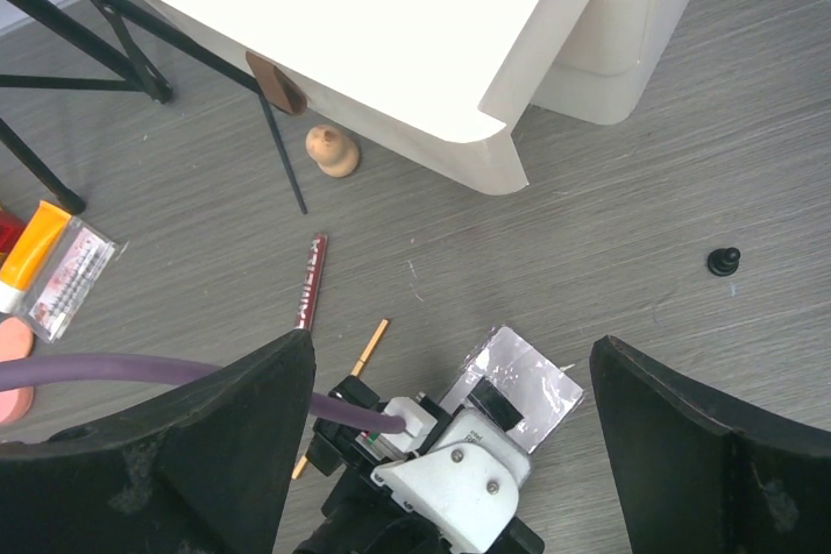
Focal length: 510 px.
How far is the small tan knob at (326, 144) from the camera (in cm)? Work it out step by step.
Physical size ≈ 4.9 cm
Edges: (311, 129), (352, 170)
Size in the image = √((352 − 311)² + (170 − 129)²) = 58 px
Distance from the camera = focal length × physical size ÷ size in the image = 510 × 4.9 ÷ 58 = 43.1 cm
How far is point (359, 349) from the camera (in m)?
0.429
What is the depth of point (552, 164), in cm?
42.0
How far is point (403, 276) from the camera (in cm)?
43.2
